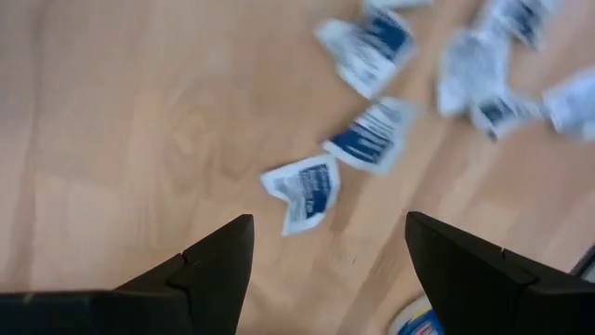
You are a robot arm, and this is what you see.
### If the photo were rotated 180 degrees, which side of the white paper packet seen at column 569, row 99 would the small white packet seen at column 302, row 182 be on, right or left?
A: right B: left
A

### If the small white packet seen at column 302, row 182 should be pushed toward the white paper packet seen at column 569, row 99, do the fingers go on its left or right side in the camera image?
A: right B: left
B

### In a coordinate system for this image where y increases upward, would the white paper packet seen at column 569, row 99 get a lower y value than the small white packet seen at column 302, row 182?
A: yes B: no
B

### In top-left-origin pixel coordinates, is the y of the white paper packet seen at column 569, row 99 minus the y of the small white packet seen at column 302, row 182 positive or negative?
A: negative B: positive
A

